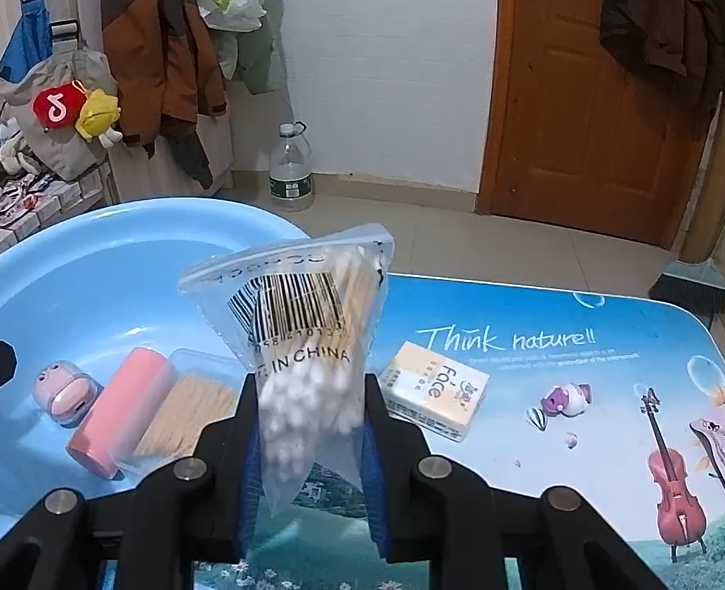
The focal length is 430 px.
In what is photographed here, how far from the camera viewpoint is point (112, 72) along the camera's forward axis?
786 mm

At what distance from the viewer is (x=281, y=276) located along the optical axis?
0.417 ft

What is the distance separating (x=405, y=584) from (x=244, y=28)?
1.223 m

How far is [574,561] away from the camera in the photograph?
5.2 centimetres

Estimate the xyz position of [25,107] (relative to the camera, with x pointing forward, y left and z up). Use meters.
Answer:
(0.685, 0.760, 0.426)

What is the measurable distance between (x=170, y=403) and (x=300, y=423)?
6.94 inches

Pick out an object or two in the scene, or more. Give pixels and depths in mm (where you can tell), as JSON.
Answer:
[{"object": "yellow-and-white tissue pack", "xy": [435, 390], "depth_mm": 258}, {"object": "counter", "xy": [589, 494]}, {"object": "blue basin", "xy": [27, 297], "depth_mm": 238}]

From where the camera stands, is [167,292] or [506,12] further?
[506,12]

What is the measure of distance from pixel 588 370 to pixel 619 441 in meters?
0.067

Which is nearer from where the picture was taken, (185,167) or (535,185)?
(185,167)

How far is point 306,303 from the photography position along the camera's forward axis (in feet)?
0.402

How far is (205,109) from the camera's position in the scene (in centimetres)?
104.3

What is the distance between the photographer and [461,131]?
4.779ft

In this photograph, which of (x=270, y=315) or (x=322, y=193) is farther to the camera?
(x=322, y=193)

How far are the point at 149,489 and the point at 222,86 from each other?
1191mm

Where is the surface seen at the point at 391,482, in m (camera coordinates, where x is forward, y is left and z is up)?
(0.076, -0.006, -0.035)

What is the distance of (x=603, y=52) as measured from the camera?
113.0 cm

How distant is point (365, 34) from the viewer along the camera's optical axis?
1286 millimetres
